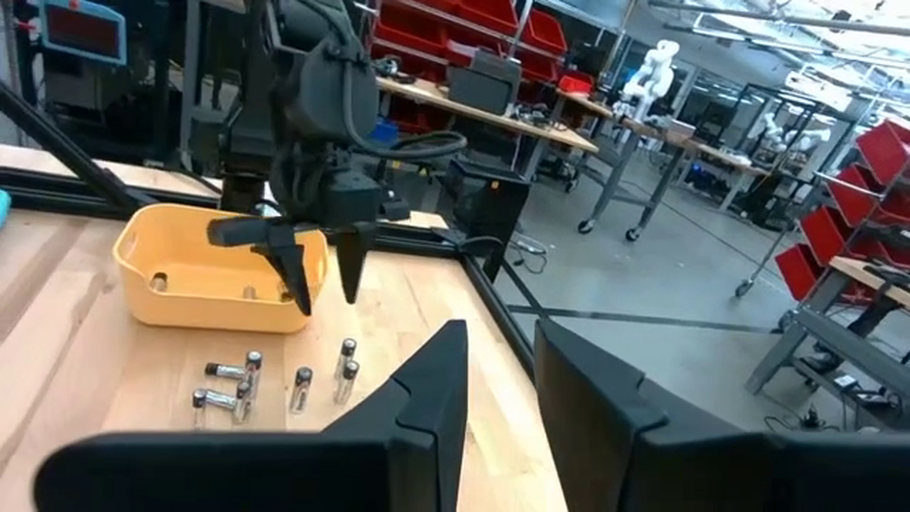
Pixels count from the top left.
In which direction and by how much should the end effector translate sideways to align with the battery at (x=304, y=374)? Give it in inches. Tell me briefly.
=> Measured left/right from the fingertips, the battery at (x=304, y=374) sits 5.8 inches to the left.
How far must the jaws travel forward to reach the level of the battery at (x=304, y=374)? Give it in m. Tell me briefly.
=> The approach depth from the fingertips to the battery at (x=304, y=374) is about 0.251 metres.
